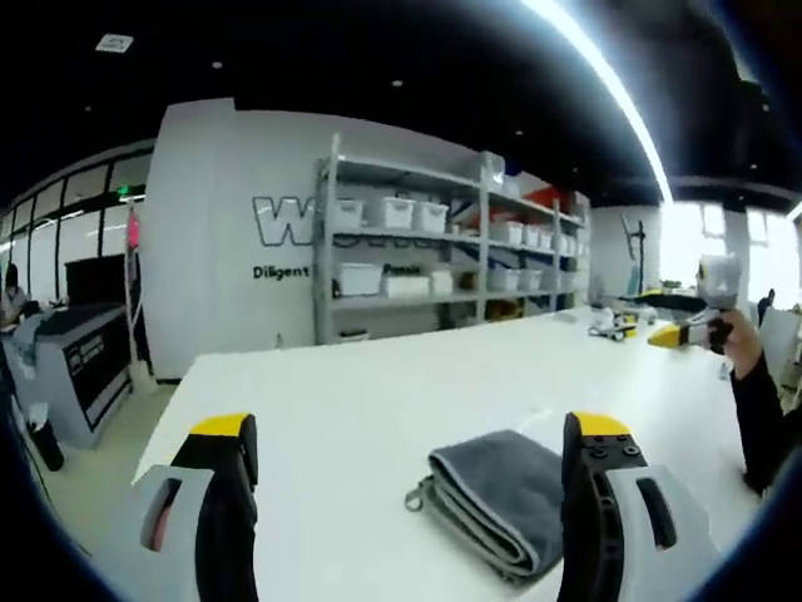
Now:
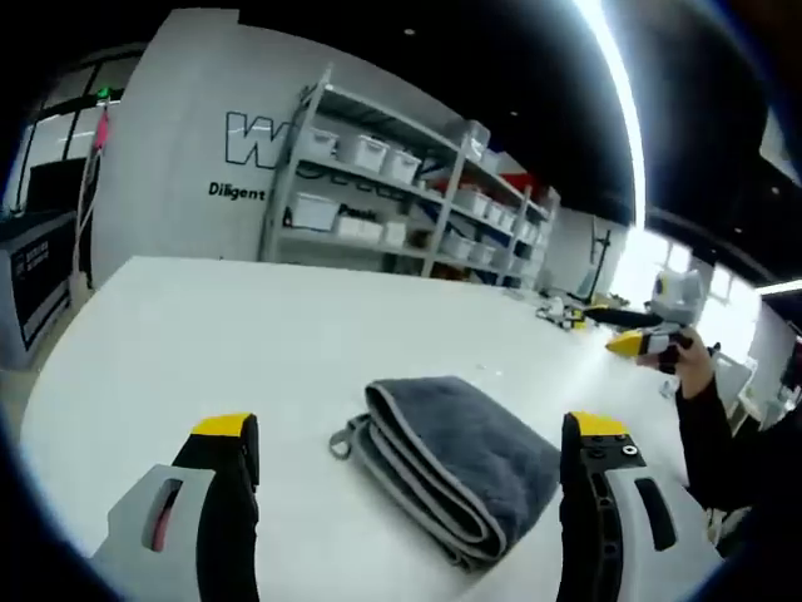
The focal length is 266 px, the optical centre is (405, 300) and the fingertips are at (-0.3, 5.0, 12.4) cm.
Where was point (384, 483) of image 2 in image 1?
[449, 526]
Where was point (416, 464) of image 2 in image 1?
[470, 509]
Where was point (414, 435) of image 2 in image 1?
[466, 488]
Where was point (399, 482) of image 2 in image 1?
[459, 524]
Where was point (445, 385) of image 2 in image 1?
[494, 441]
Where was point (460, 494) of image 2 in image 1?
[502, 527]
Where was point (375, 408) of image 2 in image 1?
[437, 470]
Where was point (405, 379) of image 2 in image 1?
[459, 443]
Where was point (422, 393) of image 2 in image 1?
[474, 451]
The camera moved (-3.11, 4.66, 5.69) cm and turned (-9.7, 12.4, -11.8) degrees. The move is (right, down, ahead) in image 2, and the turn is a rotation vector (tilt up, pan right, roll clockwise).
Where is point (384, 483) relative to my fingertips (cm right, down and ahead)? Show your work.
In image 1: (449, 526)
Lens distortion: too large to triangulate
Estimated depth ≈ 17.3 cm
Right of the camera ≈ -1.7 cm
Down from the camera ≈ 14.4 cm
Offset = (right, down, depth) − fingertips = (-1.7, 14.4, 17.3) − (-0.3, 5.0, 12.4) = (-1.4, 9.4, 4.9) cm
Between the fingers? no
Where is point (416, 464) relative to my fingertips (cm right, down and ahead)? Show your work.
In image 1: (470, 509)
Lens distortion: too large to triangulate
Estimated depth ≈ 17.4 cm
Right of the camera ≈ 0.8 cm
Down from the camera ≈ 12.5 cm
Offset = (right, down, depth) − fingertips = (0.8, 12.5, 17.4) − (-0.3, 5.0, 12.4) = (1.1, 7.5, 5.0) cm
Between the fingers? no
